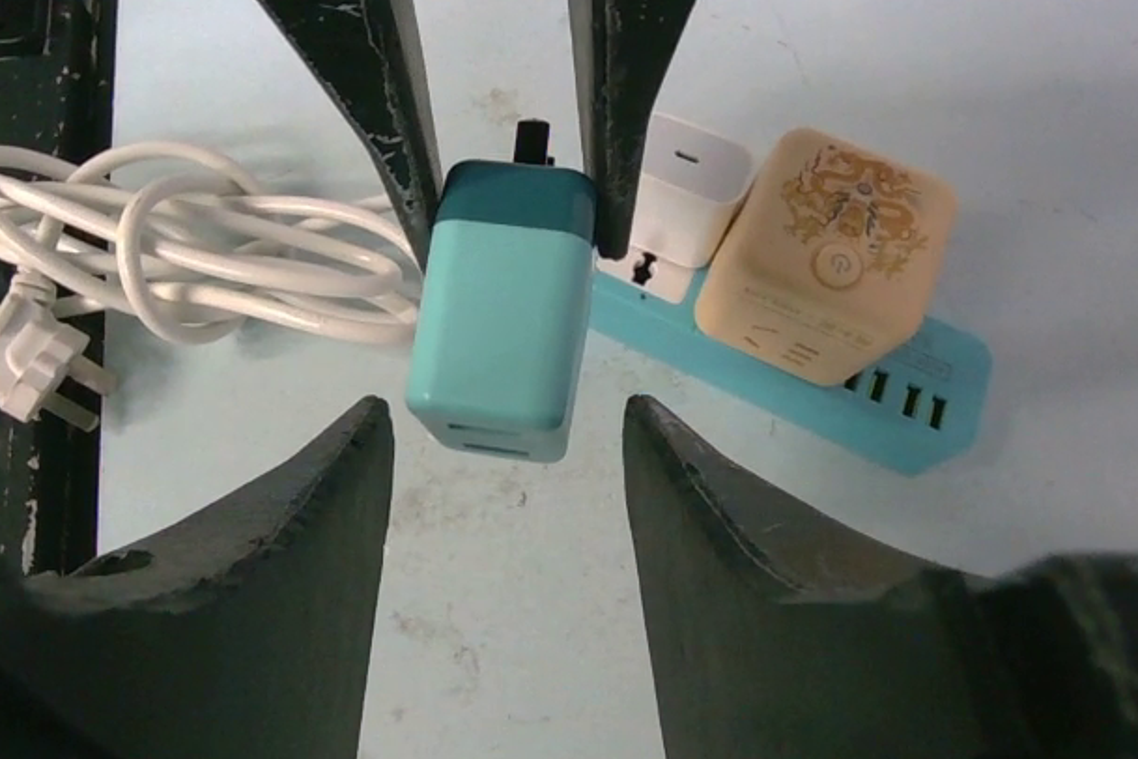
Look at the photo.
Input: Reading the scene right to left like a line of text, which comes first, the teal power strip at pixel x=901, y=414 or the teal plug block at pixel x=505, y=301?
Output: the teal power strip
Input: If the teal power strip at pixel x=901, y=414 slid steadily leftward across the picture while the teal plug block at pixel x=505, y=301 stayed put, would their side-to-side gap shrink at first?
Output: yes
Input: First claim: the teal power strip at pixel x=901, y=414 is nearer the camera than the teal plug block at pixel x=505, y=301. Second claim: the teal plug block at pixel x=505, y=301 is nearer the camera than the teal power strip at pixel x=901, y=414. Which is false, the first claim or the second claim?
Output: the first claim
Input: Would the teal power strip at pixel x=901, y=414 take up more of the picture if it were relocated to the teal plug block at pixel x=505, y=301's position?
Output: yes
